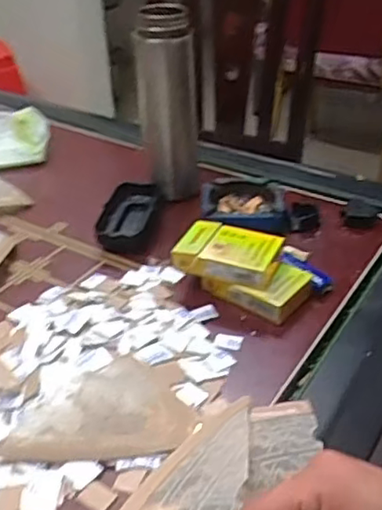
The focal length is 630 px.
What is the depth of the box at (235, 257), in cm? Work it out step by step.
Edges: (174, 245), (275, 267)
Physical size ≈ 9.7 cm
Apparent size = √((275 − 174)² + (267 − 245)²) = 103 px
Distance from the camera = focal length × physical size ÷ apparent size = 630 × 9.7 ÷ 103 = 59.3 cm
